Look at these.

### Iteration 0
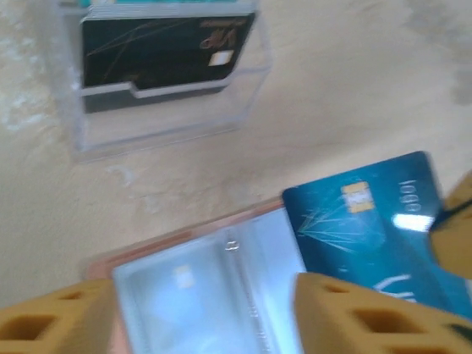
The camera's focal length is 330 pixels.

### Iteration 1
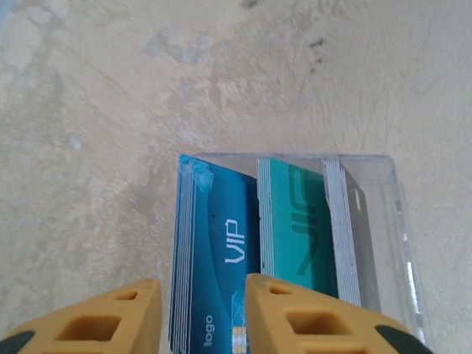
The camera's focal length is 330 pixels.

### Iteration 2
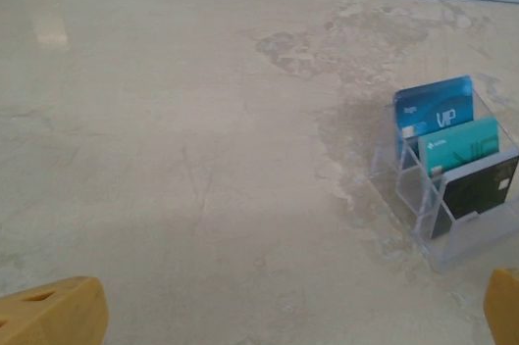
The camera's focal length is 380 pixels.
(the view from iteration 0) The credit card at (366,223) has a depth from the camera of 12.2 cm.
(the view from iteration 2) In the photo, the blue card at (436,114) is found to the right of the gripper.
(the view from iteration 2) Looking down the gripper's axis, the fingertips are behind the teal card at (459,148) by 20.5 cm.
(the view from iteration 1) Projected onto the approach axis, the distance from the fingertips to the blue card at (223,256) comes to 5.0 cm.
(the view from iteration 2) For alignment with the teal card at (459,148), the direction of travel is right.
